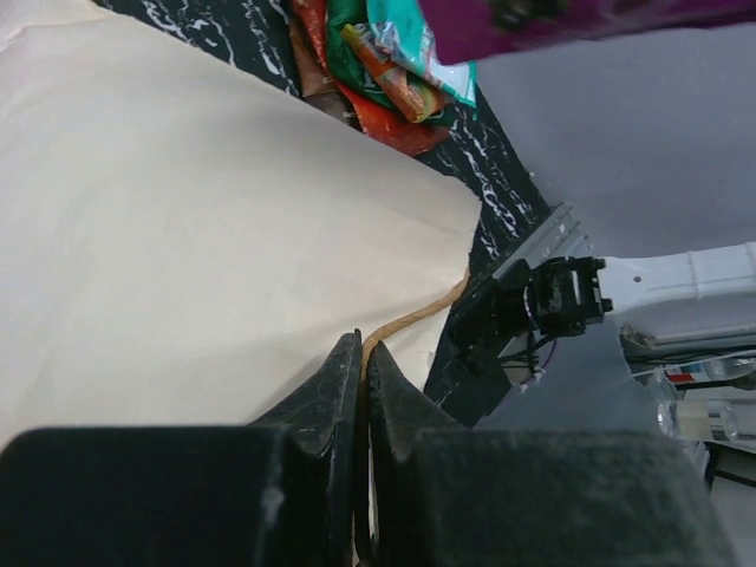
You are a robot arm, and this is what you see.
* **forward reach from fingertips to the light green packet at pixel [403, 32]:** 423 millimeters
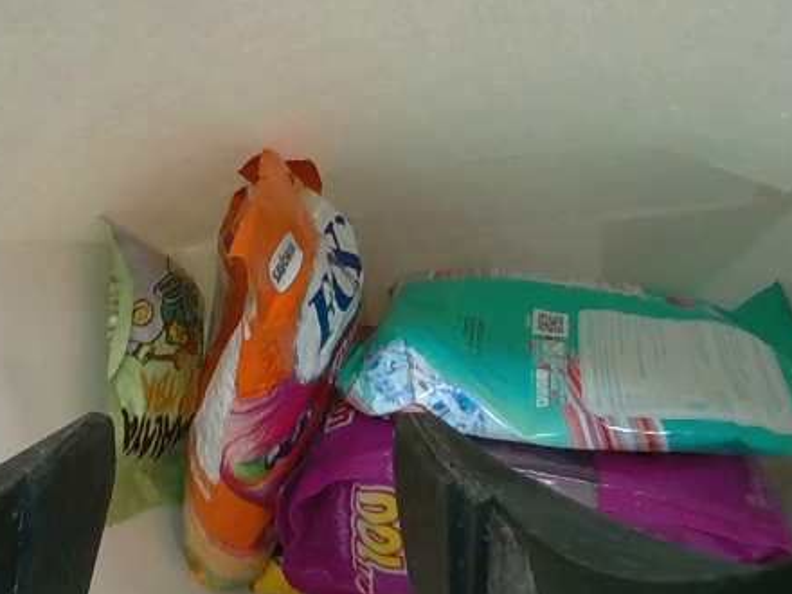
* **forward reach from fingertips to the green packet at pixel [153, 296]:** 86 millimeters
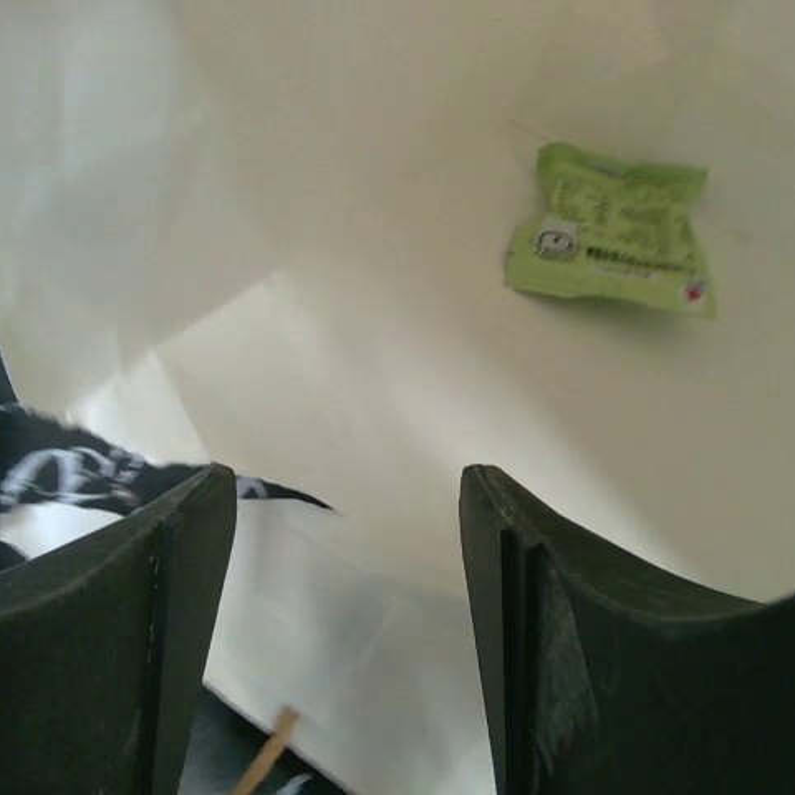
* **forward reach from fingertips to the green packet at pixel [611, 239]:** 171 millimeters
